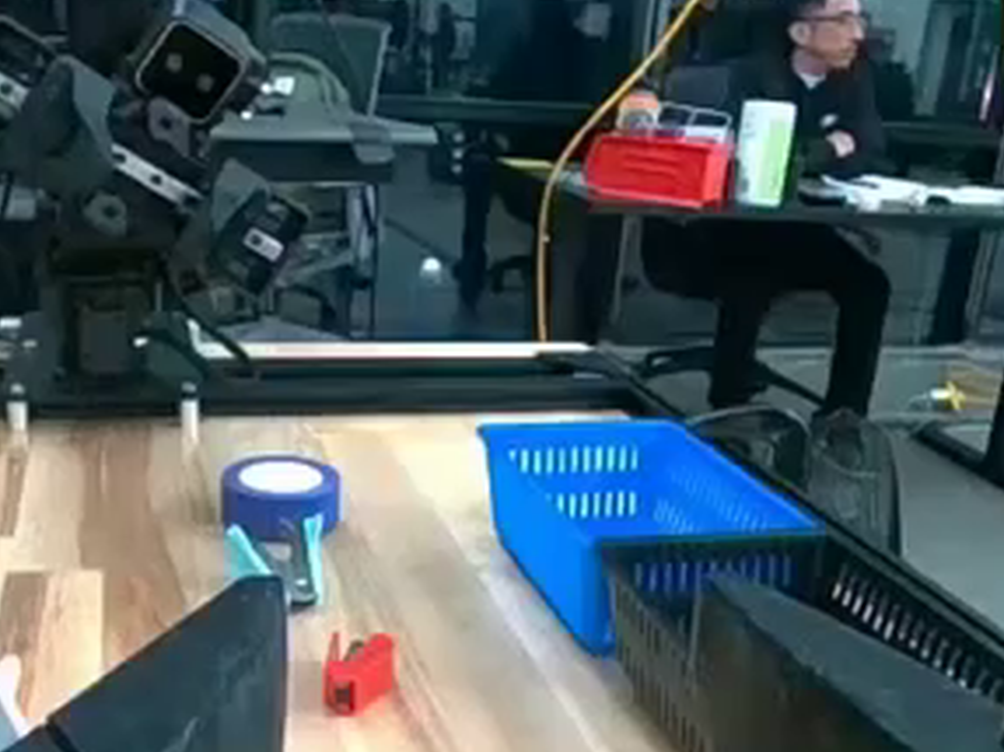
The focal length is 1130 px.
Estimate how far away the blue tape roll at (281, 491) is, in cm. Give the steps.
Real size ≈ 6.1 cm
Edge pixels: (222, 498), (341, 498)
Apparent size = 341 − 222 = 119 px
Distance = focal length × real size ÷ apparent size = 1130 × 6.1 ÷ 119 = 57.9 cm
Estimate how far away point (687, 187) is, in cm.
258.4
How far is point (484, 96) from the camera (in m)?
3.621
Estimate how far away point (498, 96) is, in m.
3.627
